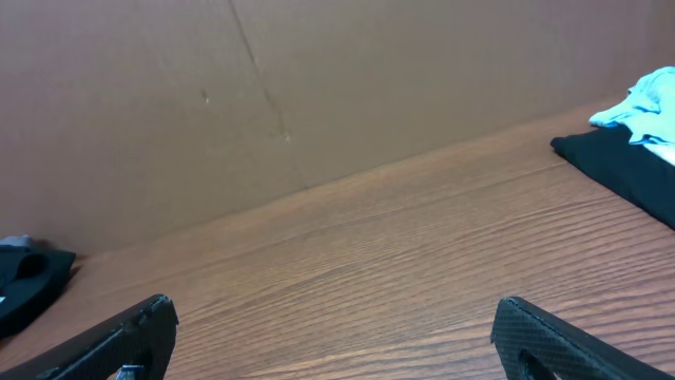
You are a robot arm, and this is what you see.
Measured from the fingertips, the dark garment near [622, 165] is 450 millimeters away.
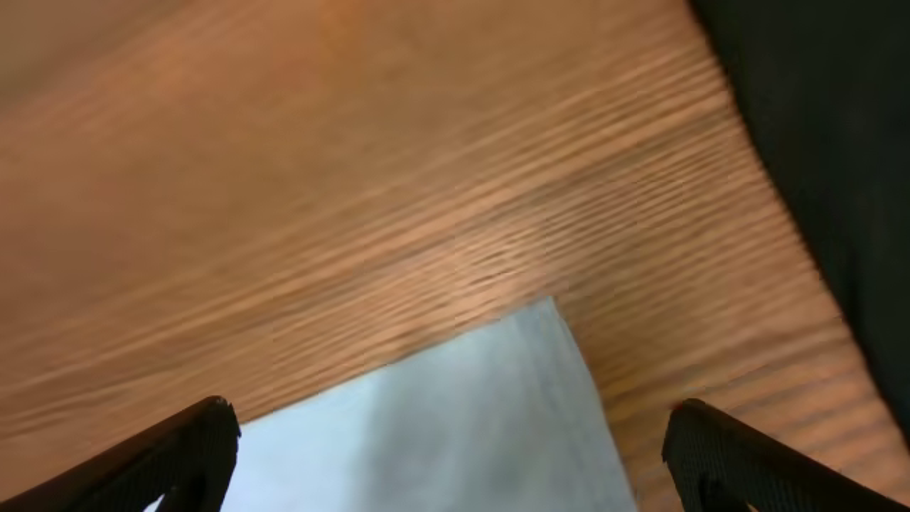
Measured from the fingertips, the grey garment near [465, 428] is 90 millimeters away.
